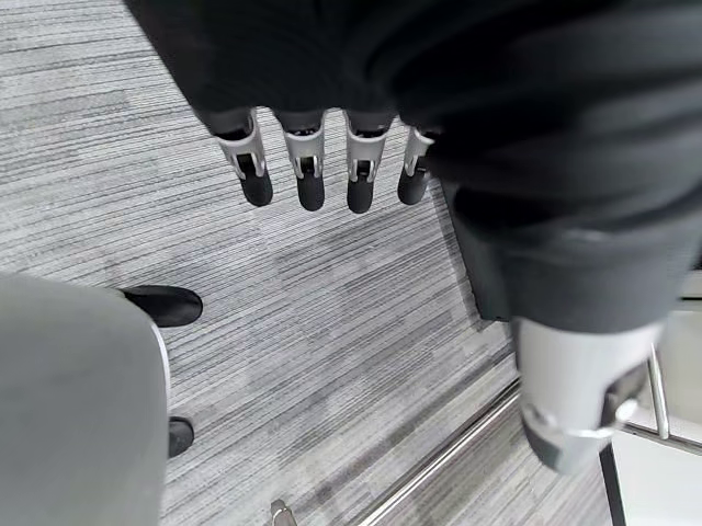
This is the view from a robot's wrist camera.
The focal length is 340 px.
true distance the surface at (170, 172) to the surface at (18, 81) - 8.6 inches
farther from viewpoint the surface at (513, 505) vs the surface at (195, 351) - The surface at (513, 505)
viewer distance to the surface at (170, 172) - 22.2 inches
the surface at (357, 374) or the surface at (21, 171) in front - The surface at (21, 171)
